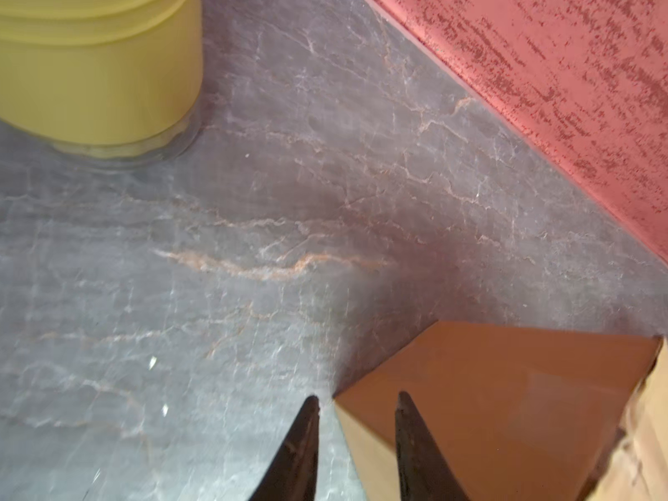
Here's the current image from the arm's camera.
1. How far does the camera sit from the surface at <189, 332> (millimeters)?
200 millimeters
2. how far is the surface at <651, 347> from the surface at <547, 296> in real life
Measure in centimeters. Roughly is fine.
26 centimeters
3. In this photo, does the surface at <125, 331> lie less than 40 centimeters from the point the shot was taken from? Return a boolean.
True
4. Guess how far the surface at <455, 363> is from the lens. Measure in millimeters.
197 millimeters
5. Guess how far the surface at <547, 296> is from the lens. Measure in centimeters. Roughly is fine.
35 centimeters
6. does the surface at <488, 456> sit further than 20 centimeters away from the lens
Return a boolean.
False
